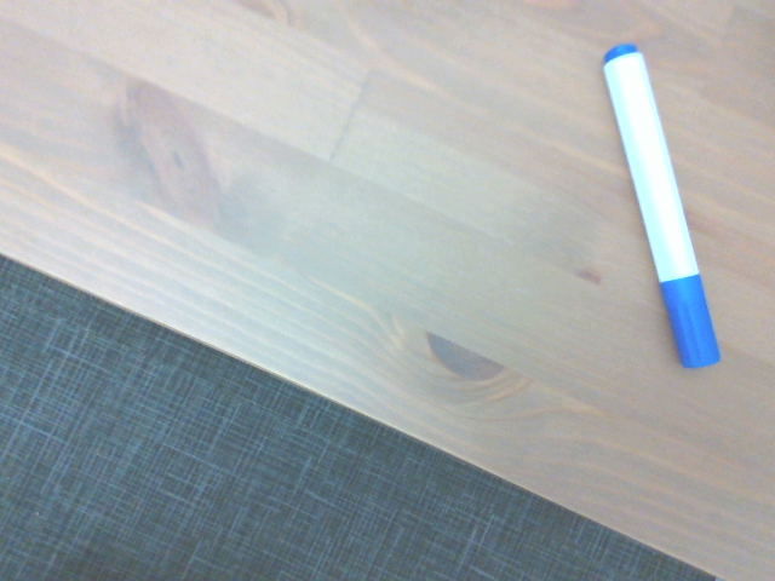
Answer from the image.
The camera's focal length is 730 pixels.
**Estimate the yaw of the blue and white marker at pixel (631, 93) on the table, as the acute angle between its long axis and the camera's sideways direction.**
77°

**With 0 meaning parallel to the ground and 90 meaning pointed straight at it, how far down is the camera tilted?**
84°

